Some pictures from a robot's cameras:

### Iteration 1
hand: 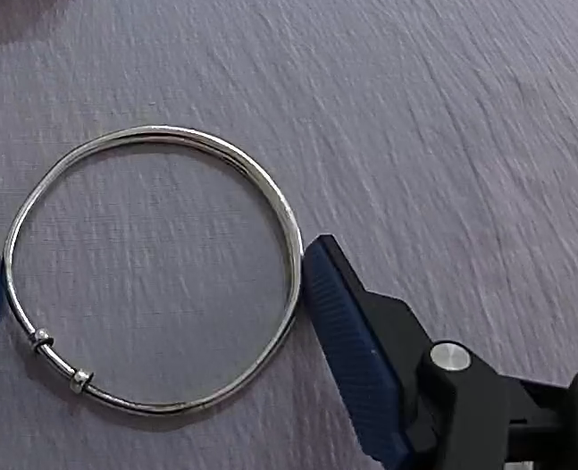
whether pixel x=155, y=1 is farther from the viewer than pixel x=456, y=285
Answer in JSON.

{"estimate": true}

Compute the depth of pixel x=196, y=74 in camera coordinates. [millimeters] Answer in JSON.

{"estimate_mm": 154}

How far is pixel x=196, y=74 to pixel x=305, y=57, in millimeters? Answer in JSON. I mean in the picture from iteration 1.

{"estimate_mm": 35}

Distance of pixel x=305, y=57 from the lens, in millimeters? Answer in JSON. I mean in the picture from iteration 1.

{"estimate_mm": 165}


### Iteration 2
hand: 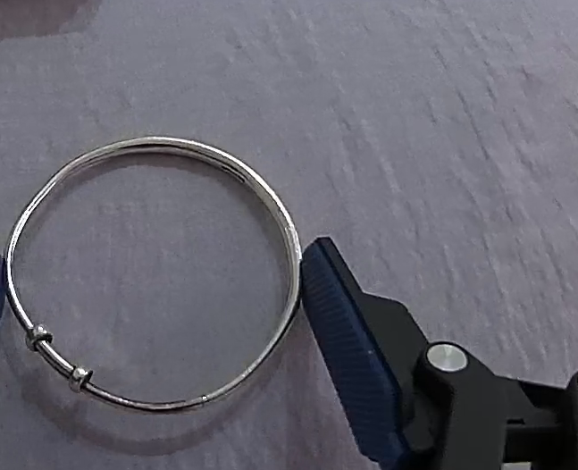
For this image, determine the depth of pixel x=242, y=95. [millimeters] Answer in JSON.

{"estimate_mm": 160}

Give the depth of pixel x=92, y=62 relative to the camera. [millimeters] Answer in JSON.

{"estimate_mm": 157}

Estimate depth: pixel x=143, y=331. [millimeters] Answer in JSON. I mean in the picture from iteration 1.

{"estimate_mm": 120}


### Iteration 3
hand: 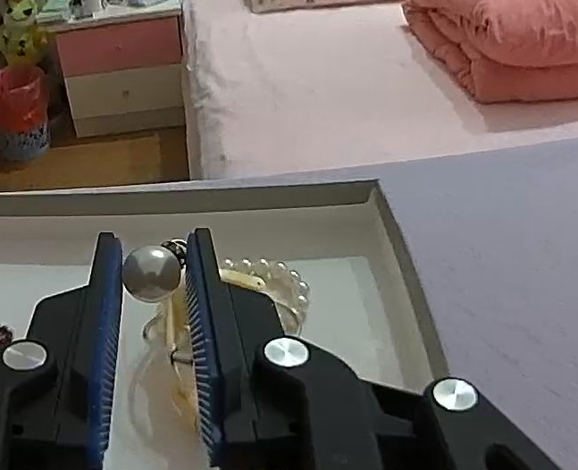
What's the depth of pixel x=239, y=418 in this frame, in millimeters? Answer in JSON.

{"estimate_mm": 73}

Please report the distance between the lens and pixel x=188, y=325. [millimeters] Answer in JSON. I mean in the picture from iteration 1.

{"estimate_mm": 123}

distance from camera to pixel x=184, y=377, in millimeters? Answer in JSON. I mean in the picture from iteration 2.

{"estimate_mm": 121}

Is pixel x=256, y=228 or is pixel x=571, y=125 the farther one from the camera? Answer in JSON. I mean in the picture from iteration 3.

{"estimate": "pixel x=571, y=125"}

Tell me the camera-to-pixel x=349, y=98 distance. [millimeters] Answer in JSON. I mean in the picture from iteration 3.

{"estimate_mm": 1166}

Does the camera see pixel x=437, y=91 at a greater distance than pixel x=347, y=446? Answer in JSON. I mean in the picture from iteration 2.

{"estimate": true}

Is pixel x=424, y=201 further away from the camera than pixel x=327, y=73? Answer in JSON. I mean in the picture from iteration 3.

{"estimate": false}

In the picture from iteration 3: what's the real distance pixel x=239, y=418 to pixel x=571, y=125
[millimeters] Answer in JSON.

{"estimate_mm": 1175}

